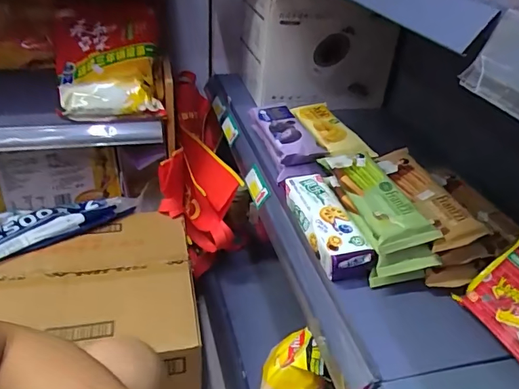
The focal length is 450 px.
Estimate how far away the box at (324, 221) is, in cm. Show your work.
Edge pixels: (302, 176), (358, 276)
Real span ≈ 15.6 cm
Span in pixels = √((358 - 302)² + (276 - 176)²) = 115 px
Depth = focal length × real span / span in pixels = 450 × 15.6 / 115 = 61.0 cm
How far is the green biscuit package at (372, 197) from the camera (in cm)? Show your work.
Edge pixels: (328, 156), (414, 246)
Real span ≈ 16.5 cm
Span in pixels = √((414 - 328)² + (246 - 156)²) = 124 px
Depth = focal length × real span / span in pixels = 450 × 16.5 / 124 = 59.9 cm
